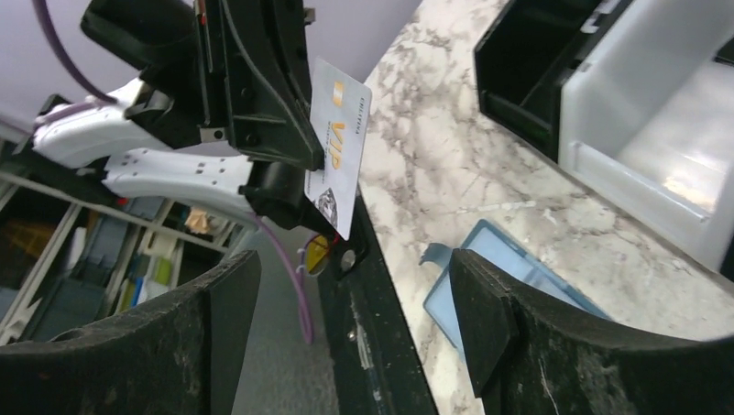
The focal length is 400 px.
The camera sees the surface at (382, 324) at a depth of 438 mm.
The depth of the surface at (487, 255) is 336 mm.
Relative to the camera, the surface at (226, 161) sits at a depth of 517 mm.
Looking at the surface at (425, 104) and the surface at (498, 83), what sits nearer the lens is the surface at (498, 83).
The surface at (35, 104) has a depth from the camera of 656 mm.
